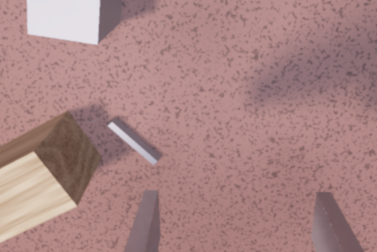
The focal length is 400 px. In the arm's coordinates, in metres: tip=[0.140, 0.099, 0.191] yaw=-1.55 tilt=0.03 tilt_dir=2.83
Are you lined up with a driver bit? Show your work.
Driver bit: at (133, 140)
Spot straight below the gripper: (228, 109)
Offset right in the image ≈ -0.053 m
Offset up in the image ≈ -0.018 m
Image right, in the arm's axes = (cos(yaw), sin(yaw)) = (cos(-1.55), sin(-1.55)) = (0.021, -1.000)
Image up, in the arm's axes = (-sin(yaw), cos(yaw)) = (1.000, 0.021)
Move = offset right · image right + offset up · image up = -0.053 · (0.021, -1.000) + (-0.018) · (1.000, 0.021) = (-0.019, 0.053) m
Target = tip + move = (0.140, 0.099) + (-0.019, 0.053) = (0.121, 0.152) m
Length of the move = √((-0.019)² + 0.053²) = 0.056 m
Lined up (within 0.02 m)? 0.056 ≥ 0.02, so no
